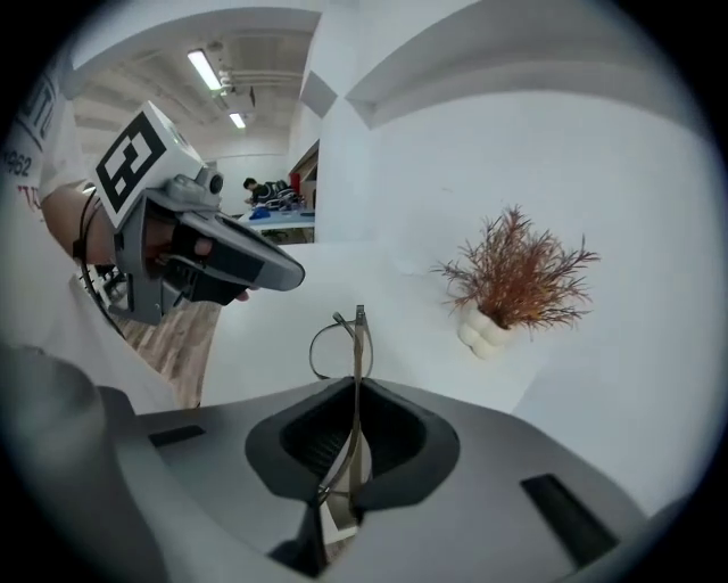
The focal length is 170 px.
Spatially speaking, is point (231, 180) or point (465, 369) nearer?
point (465, 369)

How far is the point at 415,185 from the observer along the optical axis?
52.6 centimetres

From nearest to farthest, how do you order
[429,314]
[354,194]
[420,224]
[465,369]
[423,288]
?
[465,369]
[429,314]
[423,288]
[420,224]
[354,194]

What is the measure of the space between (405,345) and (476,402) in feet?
0.51

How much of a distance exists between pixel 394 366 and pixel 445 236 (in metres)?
0.40

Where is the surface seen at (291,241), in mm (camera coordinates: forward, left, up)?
(2800, 1236, 895)

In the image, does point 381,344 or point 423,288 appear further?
point 423,288

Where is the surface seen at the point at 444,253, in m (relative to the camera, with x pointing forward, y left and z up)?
(0.481, -0.245, 0.120)

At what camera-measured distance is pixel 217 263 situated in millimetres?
98

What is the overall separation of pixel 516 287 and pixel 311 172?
4.738 feet

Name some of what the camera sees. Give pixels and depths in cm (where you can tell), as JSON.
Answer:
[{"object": "white table", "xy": [398, 295], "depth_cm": 44.9}, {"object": "glasses", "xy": [356, 342]}]

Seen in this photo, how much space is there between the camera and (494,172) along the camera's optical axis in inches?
11.49

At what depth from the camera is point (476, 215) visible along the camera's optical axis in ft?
1.20

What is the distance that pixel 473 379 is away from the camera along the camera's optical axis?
25.0 centimetres

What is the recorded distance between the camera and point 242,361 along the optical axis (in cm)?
23.4

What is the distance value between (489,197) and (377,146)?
0.63 m

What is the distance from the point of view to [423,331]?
0.34m

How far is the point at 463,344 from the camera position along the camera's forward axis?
0.32m
